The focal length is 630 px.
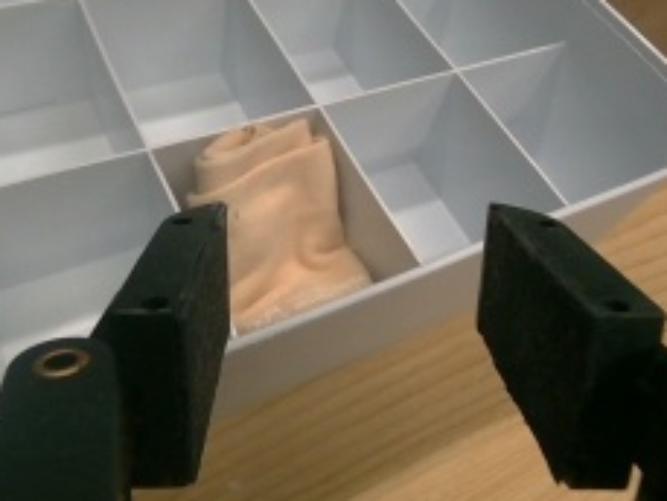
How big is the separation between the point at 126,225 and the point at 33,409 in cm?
16.8

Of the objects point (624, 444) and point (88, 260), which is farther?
point (88, 260)

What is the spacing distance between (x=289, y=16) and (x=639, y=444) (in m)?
0.252

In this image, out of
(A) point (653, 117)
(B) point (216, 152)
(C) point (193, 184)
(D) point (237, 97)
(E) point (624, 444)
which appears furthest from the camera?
(D) point (237, 97)

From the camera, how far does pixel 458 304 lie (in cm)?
23.2

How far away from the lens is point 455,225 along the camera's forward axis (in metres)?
0.272

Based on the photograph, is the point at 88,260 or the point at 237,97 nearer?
the point at 88,260

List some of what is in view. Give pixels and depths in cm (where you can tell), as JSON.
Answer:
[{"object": "white tray", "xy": [581, 182]}, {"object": "folded peach cloth", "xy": [286, 219], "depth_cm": 21.0}]

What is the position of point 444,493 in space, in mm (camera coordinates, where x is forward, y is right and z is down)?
(216, 36, 81)

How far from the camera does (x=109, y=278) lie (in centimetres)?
22.7

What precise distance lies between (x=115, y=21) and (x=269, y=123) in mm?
85

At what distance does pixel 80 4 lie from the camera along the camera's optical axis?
22.3cm

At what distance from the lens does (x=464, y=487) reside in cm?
21.9

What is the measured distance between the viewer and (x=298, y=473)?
0.210 m

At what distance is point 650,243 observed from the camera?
0.970 ft

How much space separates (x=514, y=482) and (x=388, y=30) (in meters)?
0.184

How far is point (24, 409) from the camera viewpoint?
60 mm

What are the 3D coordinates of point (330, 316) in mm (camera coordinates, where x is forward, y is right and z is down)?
(157, -1, 16)
